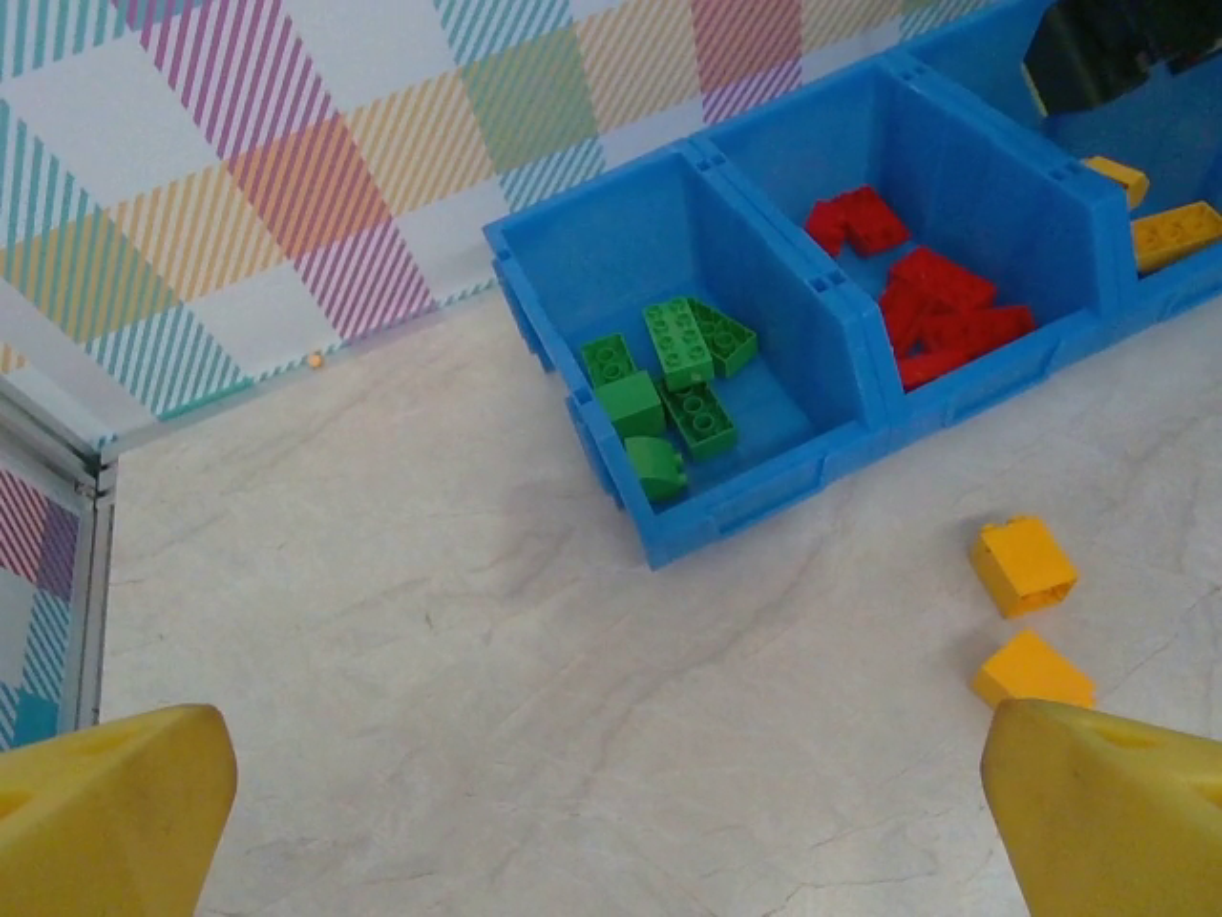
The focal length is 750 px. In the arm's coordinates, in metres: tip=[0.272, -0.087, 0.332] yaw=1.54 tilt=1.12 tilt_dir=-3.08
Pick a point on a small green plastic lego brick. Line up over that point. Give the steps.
Small green plastic lego brick: at (684, 358)
Spot straight below the gripper: below the image
Offset right in the image ≈ 0.007 m
Offset up in the image ≈ 0.316 m
Image right, in the arm's axes = (cos(yaw), sin(yaw)) = (cos(1.54), sin(1.54)) = (0.031, 1.000)
Image up, in the arm's axes = (-sin(yaw), cos(yaw)) = (-1.000, 0.031)
Move = offset right · image right + offset up · image up = 0.007 · (0.031, 1.000) + 0.316 · (-1.000, 0.031) = (-0.316, 0.017) m
Goal = tip + move = (0.272, -0.087) + (-0.316, 0.017) = (-0.044, -0.070) m
Distance to move = √((-0.316)² + 0.017²) = 0.316 m
Lined up before moving (within 0.02 m)? 0.316 ≥ 0.02, so no
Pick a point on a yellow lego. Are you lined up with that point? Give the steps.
Yellow lego: at (1024, 572)
Spot straight below the gripper: below the image
Offset right in the image ≈ 0.166 m
Offset up in the image ≈ 0.154 m
Image right, in the arm's axes = (cos(yaw), sin(yaw)) = (cos(1.54), sin(1.54)) = (0.031, 1.000)
Image up, in the arm's axes = (-sin(yaw), cos(yaw)) = (-1.000, 0.031)
Move = offset right · image right + offset up · image up = 0.166 · (0.031, 1.000) + 0.154 · (-1.000, 0.031) = (-0.149, 0.171) m
Goal = tip + move = (0.272, -0.087) + (-0.149, 0.171) = (0.123, 0.084) m
Distance to move = √((-0.149)² + 0.171²) = 0.227 m
Lined up (within 0.02 m)? 0.227 ≥ 0.02, so no
